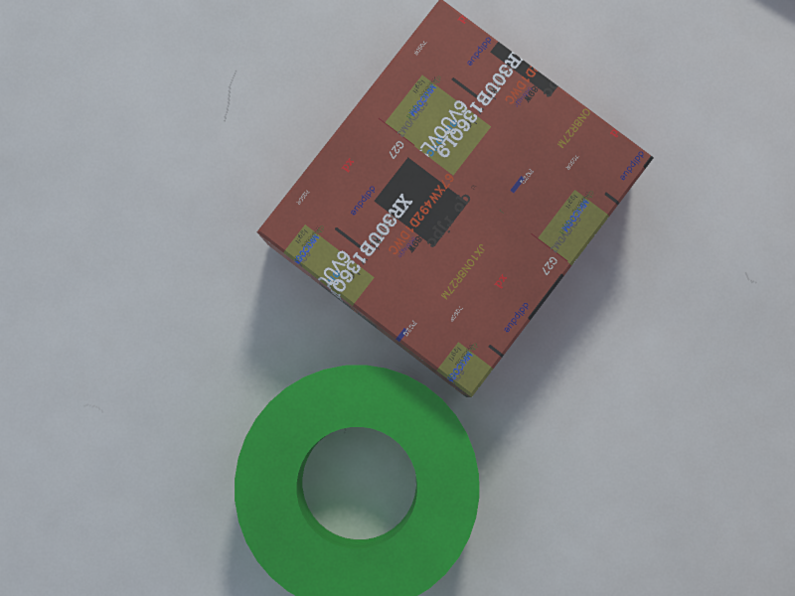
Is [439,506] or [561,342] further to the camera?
[561,342]

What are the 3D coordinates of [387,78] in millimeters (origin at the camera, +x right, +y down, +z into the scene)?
(-3, -58, 297)

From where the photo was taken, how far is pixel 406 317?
292 millimetres

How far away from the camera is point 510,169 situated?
295 millimetres

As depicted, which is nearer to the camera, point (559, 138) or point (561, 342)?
point (559, 138)

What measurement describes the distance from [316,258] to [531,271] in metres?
0.056

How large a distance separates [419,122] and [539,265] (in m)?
0.049

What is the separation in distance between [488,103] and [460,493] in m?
0.103

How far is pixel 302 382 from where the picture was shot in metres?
0.299

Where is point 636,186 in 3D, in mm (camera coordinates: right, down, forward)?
(69, -32, 323)

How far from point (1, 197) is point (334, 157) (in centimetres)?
10.1

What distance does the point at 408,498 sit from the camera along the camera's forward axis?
316 millimetres

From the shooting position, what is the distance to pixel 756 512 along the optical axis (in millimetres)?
315

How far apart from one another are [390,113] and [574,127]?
4.9 cm

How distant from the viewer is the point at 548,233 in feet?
0.965

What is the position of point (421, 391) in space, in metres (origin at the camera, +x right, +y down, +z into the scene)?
(0.006, 0.025, 0.299)

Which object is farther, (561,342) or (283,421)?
(561,342)

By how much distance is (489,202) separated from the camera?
11.60 inches

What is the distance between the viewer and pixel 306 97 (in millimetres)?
325

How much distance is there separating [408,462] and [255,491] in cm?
4.5

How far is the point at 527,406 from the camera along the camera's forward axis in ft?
1.043
